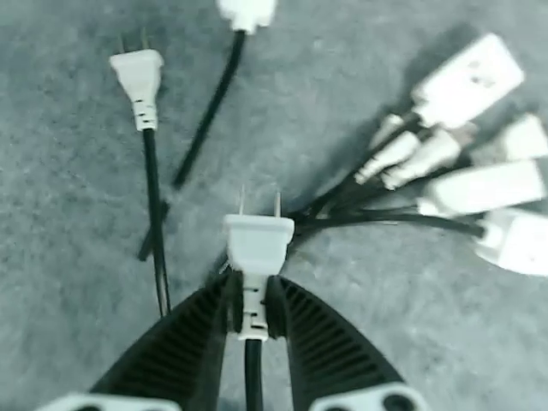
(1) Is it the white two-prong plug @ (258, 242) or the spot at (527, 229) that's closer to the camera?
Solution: The white two-prong plug @ (258, 242).
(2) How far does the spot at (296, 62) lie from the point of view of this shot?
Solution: 208 mm.
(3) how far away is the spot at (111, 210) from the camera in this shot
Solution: 206 mm.
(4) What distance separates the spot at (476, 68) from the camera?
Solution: 194 mm.
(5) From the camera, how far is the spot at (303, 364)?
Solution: 91 mm.
